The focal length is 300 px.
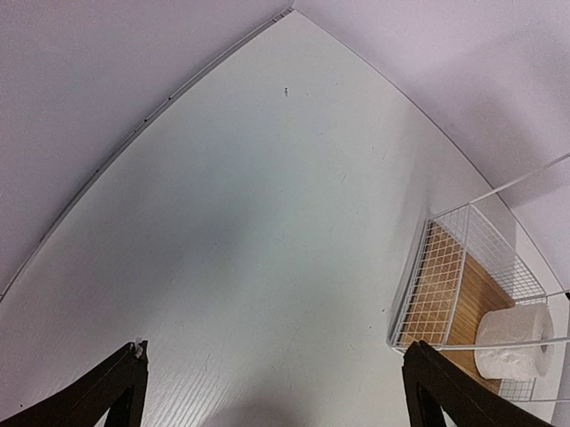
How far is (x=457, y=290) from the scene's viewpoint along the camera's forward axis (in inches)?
11.57

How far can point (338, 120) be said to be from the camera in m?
0.40

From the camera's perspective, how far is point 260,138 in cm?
34.5

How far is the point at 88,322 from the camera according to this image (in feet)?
0.72

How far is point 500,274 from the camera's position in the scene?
456 mm

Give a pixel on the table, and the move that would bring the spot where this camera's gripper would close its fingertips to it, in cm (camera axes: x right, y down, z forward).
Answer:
[249,222], offset (-2.7, -3.8, 21.5)

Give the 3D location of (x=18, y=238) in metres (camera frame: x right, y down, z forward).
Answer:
(-0.227, 0.027, 0.199)

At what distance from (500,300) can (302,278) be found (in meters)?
0.40

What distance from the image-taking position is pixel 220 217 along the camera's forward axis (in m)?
0.30

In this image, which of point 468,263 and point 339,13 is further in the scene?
point 339,13

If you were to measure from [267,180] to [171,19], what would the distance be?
0.19 metres

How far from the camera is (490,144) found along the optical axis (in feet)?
1.61

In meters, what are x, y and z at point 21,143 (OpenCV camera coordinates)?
(-0.171, -0.044, 0.151)

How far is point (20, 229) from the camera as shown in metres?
0.20

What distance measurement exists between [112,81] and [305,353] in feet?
1.02

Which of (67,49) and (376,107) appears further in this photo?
(376,107)

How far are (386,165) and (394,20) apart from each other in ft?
0.86

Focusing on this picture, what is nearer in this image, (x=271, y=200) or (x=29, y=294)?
(x=29, y=294)
